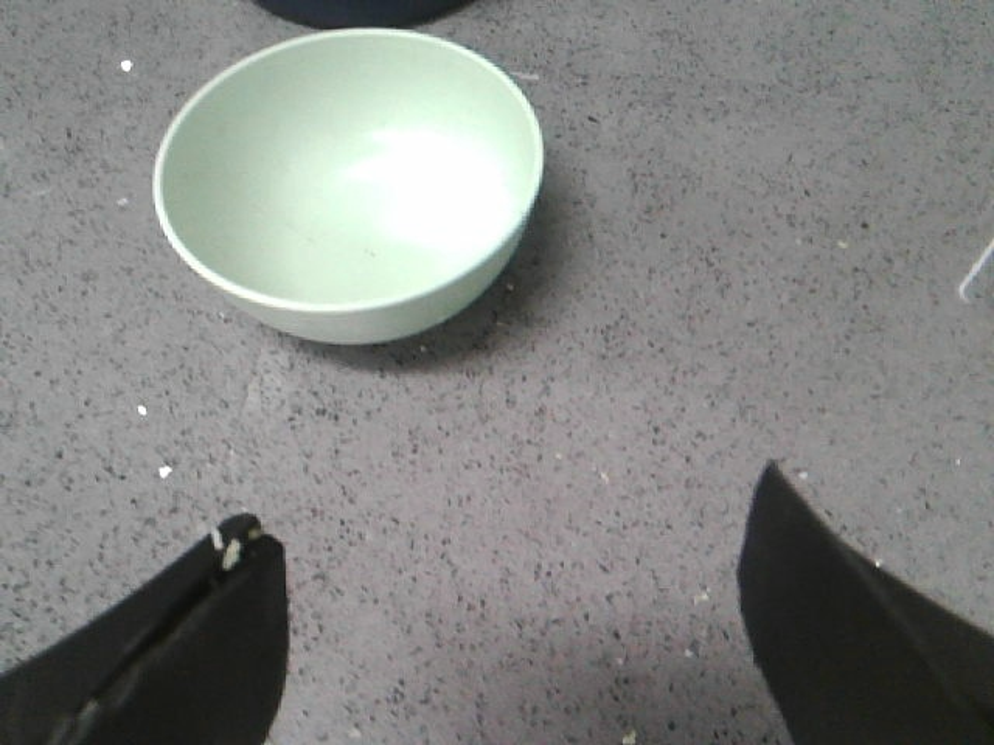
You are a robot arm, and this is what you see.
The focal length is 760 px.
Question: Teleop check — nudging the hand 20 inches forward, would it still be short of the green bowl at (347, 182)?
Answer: no

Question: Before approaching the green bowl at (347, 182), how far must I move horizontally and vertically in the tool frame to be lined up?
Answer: 2.6 inches to the left and 1.0 inches up

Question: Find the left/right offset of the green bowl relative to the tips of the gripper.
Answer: 2.6 inches to the left

